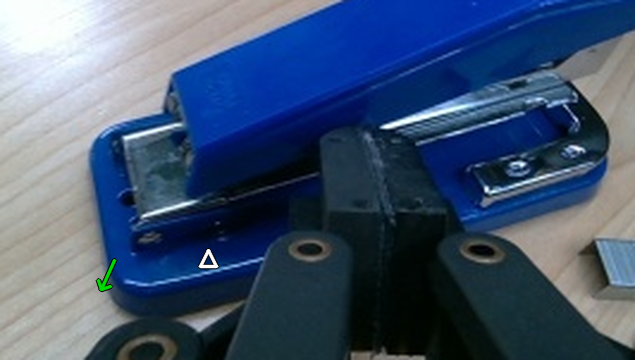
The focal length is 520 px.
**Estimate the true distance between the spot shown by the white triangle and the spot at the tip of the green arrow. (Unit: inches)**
1.0 inches

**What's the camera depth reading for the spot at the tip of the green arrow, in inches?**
4.4 inches

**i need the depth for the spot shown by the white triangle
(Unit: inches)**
4.3 inches

